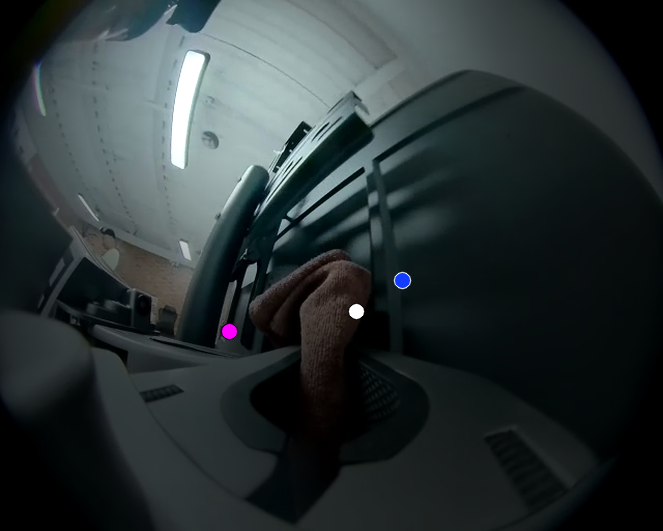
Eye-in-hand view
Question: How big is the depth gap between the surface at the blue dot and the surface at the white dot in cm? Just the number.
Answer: 3.7

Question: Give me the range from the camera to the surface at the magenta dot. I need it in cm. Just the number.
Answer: 34.0

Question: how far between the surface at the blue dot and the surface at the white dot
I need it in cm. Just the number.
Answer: 5.6

